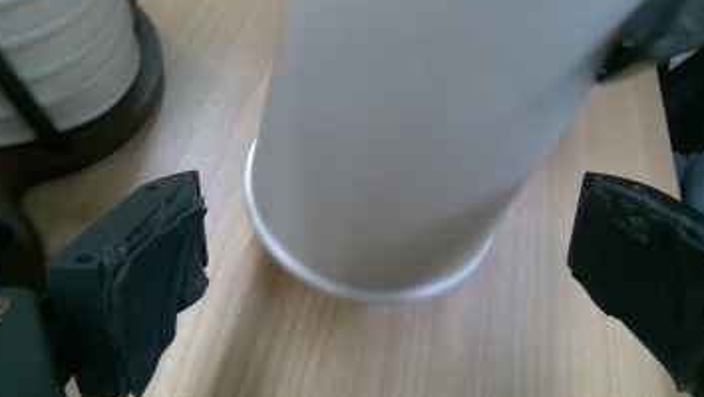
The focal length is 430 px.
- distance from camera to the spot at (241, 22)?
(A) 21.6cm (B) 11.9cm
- (A) 21.6cm
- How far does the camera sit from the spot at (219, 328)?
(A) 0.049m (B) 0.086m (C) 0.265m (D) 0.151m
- (D) 0.151m
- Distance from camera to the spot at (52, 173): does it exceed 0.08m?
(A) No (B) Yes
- (B) Yes
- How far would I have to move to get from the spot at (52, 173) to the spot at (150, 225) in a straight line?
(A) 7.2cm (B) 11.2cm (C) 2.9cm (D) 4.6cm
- (B) 11.2cm
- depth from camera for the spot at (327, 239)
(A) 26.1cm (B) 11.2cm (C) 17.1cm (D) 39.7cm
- (B) 11.2cm
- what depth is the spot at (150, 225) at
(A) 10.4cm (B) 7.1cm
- (B) 7.1cm
